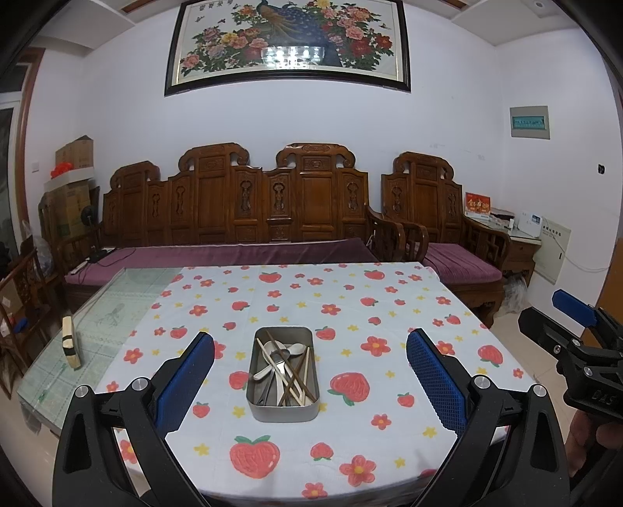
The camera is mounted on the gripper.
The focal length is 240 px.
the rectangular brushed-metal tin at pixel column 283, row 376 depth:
41.4 centimetres
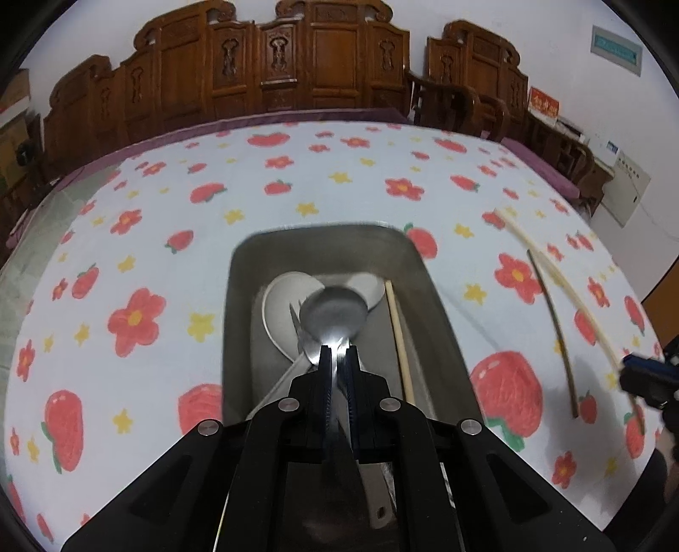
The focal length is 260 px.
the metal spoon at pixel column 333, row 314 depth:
14.1 centimetres
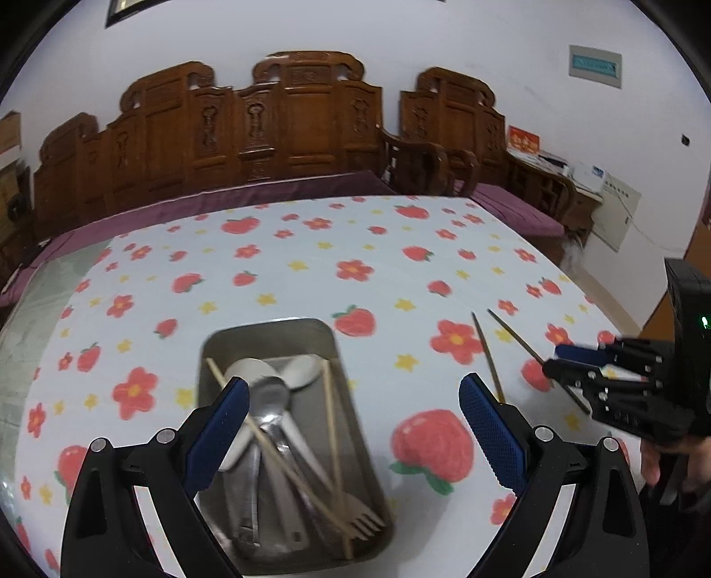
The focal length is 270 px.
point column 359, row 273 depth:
40.3 centimetres
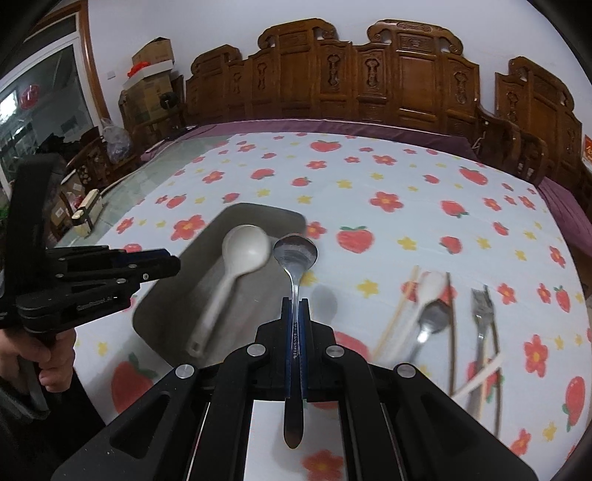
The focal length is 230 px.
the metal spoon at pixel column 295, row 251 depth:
14.9 centimetres
